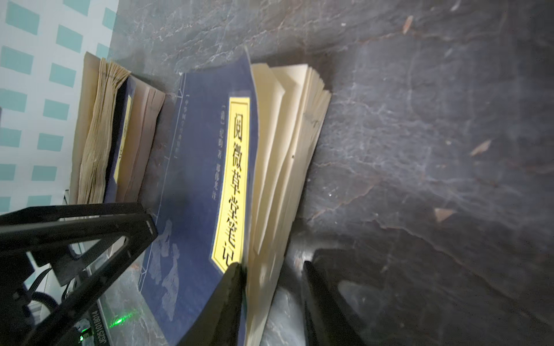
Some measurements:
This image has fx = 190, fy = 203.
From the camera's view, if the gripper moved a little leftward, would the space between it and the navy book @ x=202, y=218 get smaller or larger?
Smaller
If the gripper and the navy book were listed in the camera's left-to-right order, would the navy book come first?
Yes
